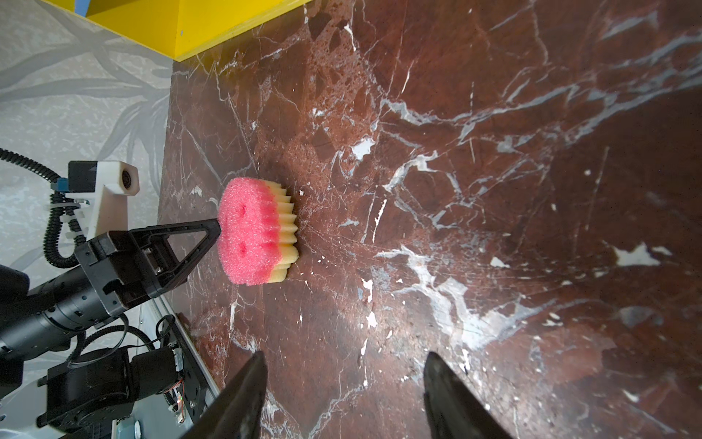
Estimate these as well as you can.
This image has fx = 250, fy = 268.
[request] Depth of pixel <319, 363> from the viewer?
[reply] 8.8 in
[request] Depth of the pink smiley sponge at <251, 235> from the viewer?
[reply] 9.1 in
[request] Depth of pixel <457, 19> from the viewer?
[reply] 6.0 in
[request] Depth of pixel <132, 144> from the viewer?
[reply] 22.0 in
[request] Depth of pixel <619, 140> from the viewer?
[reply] 4.2 in
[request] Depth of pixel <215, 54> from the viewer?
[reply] 15.1 in
